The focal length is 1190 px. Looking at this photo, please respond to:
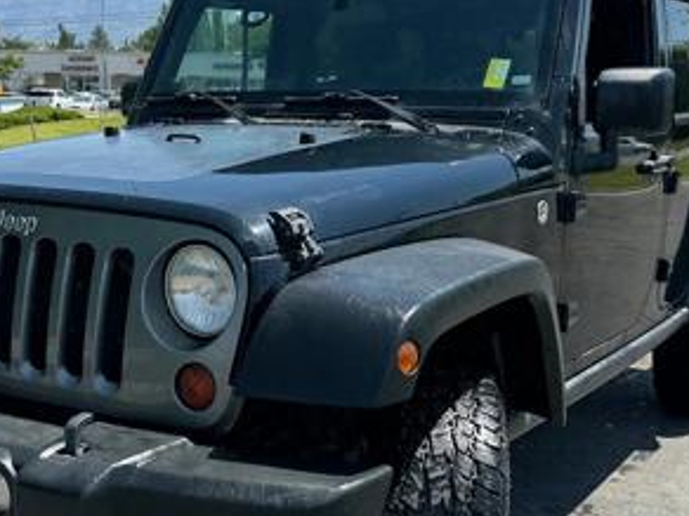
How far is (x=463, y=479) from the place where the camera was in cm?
258

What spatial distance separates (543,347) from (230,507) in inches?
44.2

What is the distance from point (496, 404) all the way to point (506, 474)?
18cm

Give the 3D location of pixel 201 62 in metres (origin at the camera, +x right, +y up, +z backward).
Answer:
(-0.51, 0.70, -4.27)

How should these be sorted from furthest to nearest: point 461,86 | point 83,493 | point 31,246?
point 461,86
point 31,246
point 83,493

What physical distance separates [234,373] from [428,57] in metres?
1.67

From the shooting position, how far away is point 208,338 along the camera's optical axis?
2.48m

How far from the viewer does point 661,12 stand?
4.54 metres

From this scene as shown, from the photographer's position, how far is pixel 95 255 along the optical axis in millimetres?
2601

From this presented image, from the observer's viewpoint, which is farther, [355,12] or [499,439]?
[355,12]

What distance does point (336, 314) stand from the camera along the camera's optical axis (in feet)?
7.75

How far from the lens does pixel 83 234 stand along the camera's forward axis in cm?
262

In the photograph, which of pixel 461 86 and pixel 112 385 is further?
pixel 461 86

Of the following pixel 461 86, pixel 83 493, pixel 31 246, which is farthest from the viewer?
pixel 461 86

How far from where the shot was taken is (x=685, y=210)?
16.3 ft

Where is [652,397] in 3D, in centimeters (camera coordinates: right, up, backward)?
(154, -70, -600)

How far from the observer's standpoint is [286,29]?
4079mm

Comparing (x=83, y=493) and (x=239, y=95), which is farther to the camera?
(x=239, y=95)

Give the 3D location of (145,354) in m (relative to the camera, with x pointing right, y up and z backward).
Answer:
(-0.43, -0.21, -2.52)

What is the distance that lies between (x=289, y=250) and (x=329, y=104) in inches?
52.6

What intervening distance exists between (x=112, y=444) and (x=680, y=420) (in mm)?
3817

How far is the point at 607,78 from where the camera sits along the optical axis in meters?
3.48

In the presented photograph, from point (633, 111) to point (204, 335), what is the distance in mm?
1583
